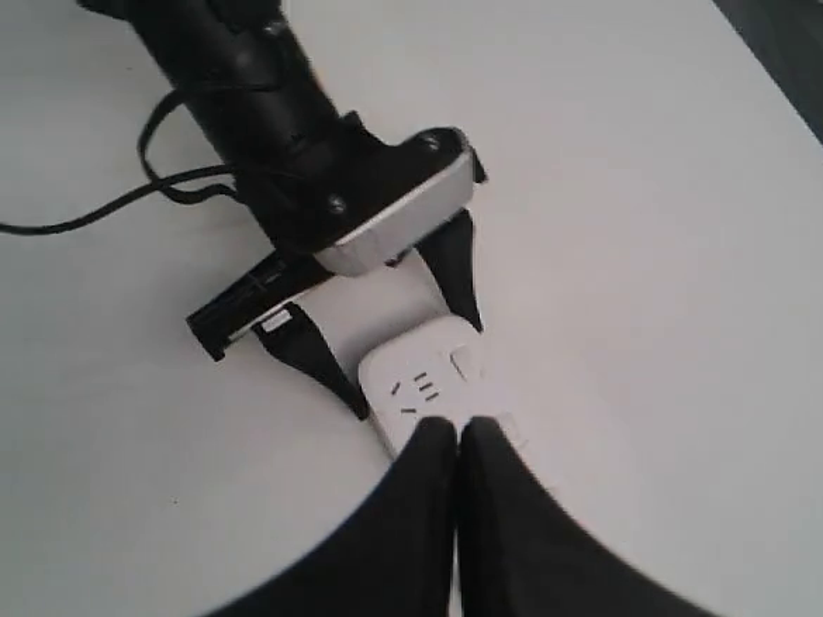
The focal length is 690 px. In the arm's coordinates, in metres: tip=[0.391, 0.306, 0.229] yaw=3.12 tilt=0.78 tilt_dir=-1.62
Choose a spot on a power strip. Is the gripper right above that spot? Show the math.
Power strip: at (429, 372)
Where the gripper would land: (422, 583)
Gap right in the image ≈ 0.000 m
Gap up in the image ≈ 0.098 m
Image right, in the arm's axes = (cos(yaw), sin(yaw)) = (cos(3.12), sin(3.12)) = (-1.000, 0.022)
Image up, in the arm's axes = (-sin(yaw), cos(yaw)) = (-0.022, -1.000)
Move = gap right × image right + gap up × image up = 0.000 × (-1.000, 0.022) + 0.098 × (-0.022, -1.000) = (-0.002, -0.098) m
New position = tip + move = (0.391, 0.306) + (-0.002, -0.098) = (0.389, 0.208) m
Length of the move = √((-0.002)² + (-0.098)²) = 0.098 m
Lined up (within 0.02 m)? 0.098 ≥ 0.02, so no
